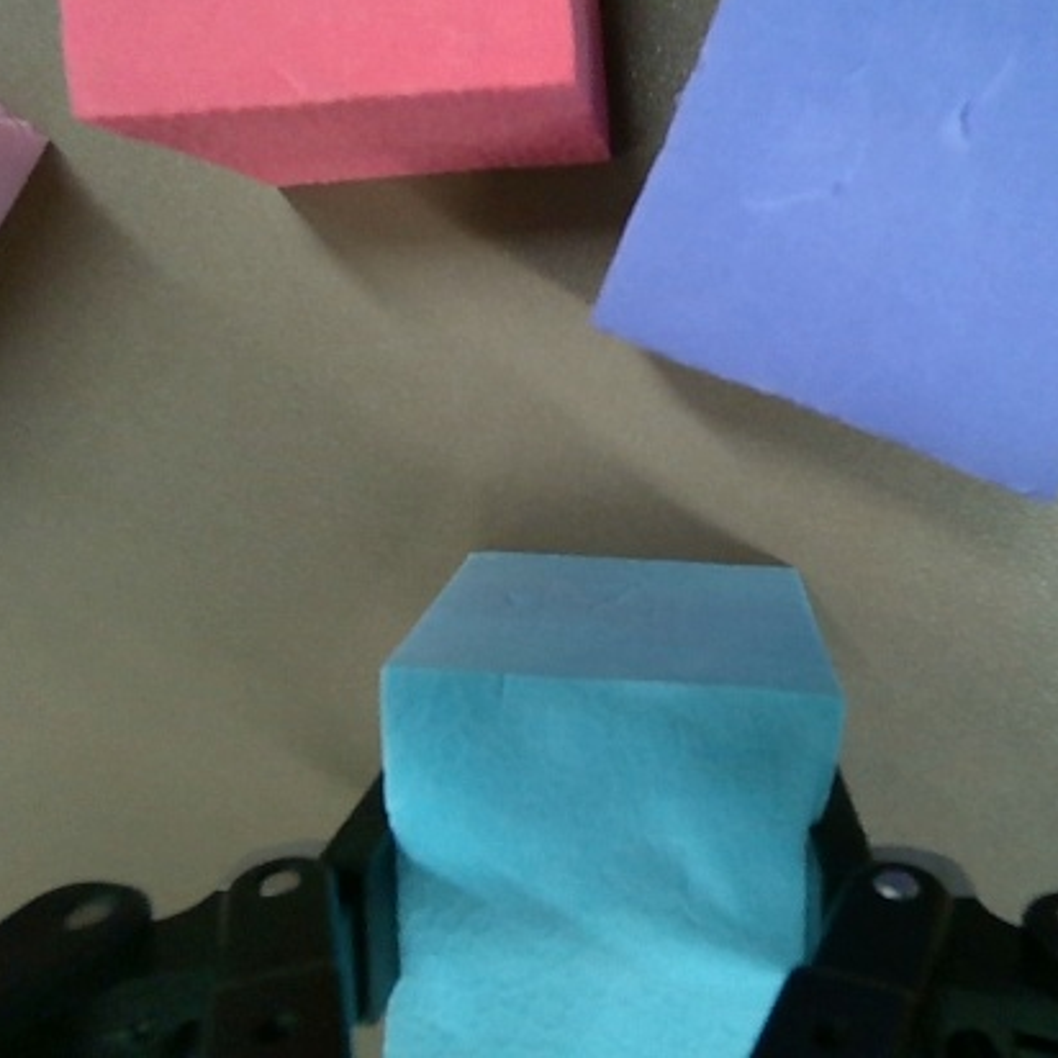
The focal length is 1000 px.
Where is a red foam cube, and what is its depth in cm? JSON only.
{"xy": [304, 3], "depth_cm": 11.4}
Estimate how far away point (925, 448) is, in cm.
11.9
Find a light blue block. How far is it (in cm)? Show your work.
Pixel: (612, 730)
Opposite edges: (389, 806), (823, 806)
Apparent size = 823 - 389 = 434 px
Real size ≈ 5.6 cm
Depth = focal length × real size / apparent size = 1000 × 5.6 / 434 = 12.9 cm
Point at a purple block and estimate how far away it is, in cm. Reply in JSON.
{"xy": [943, 134], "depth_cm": 11.5}
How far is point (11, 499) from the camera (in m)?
0.18
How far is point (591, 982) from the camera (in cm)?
13.3
